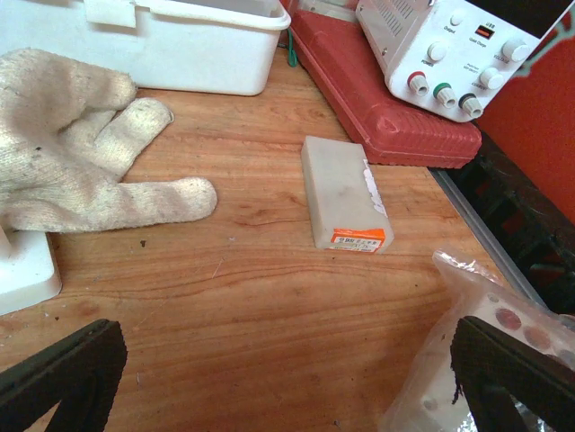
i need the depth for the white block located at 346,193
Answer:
9.3 inches
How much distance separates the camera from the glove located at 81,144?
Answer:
9.0 inches
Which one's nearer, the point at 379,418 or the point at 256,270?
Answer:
The point at 379,418
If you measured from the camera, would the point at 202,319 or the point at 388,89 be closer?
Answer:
The point at 202,319
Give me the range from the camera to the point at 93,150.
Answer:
9.0 inches
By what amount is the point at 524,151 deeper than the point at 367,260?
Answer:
4.1 inches
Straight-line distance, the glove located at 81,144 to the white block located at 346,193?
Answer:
7.0 inches
